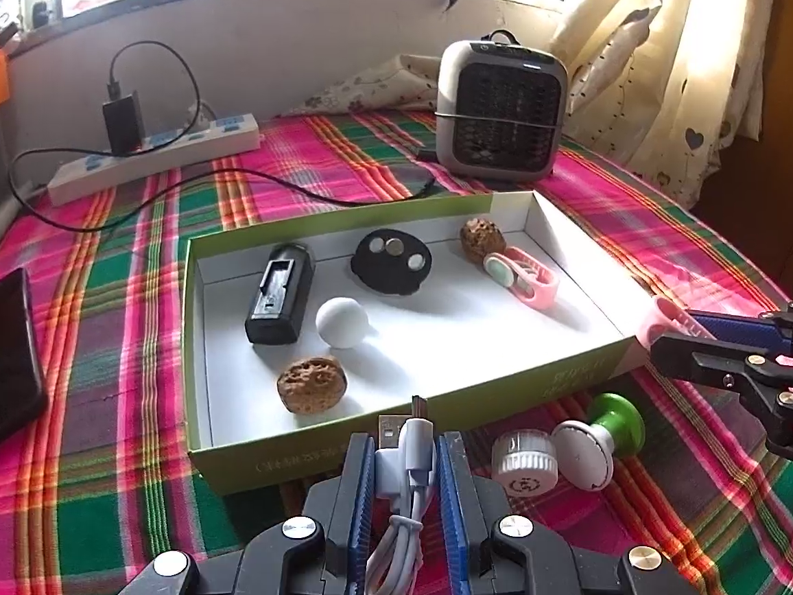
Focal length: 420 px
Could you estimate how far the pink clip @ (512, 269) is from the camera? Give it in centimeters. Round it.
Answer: roughly 25 centimeters
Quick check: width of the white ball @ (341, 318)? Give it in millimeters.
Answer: roughly 26 millimeters
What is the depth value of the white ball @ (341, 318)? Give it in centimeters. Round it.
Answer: roughly 20 centimeters
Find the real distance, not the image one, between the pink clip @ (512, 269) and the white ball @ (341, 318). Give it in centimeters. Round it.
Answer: roughly 11 centimeters
